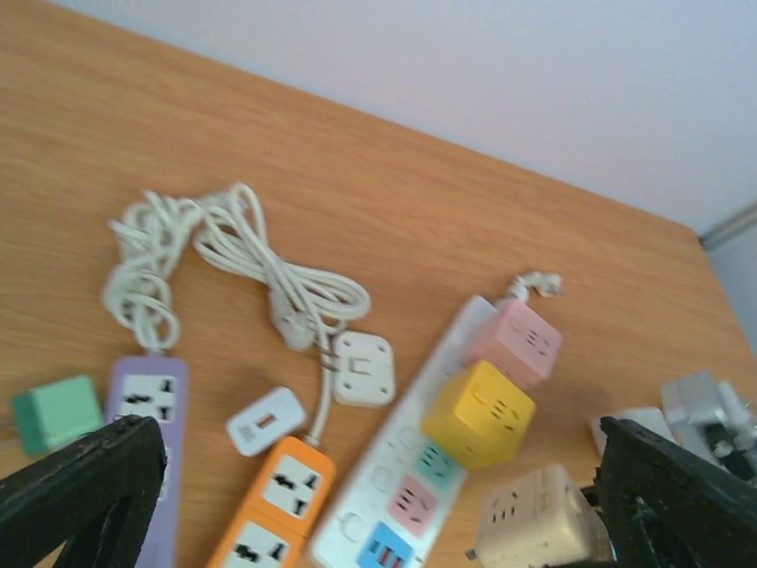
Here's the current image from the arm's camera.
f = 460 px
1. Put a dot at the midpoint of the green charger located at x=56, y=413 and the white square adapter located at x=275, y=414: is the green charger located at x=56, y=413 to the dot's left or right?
left
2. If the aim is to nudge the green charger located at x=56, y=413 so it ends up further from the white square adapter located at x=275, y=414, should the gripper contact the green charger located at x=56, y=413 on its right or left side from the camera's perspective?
right
